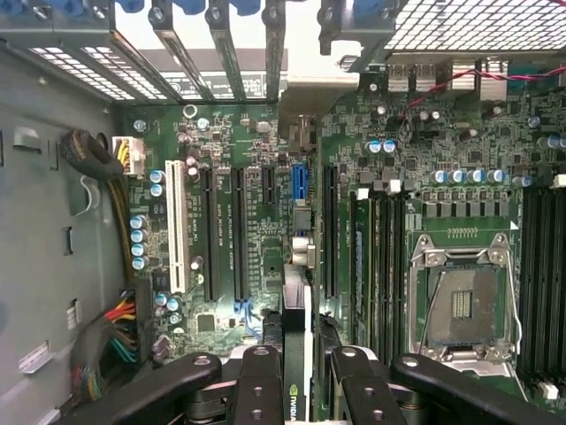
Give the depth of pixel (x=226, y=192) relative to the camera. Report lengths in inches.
9.3 in
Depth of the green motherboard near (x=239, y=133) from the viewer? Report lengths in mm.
234 mm
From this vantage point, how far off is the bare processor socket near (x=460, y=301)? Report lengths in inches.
9.8 in
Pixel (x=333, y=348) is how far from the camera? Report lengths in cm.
11.7 cm
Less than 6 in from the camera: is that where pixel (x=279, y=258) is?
no
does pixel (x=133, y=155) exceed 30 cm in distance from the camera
no
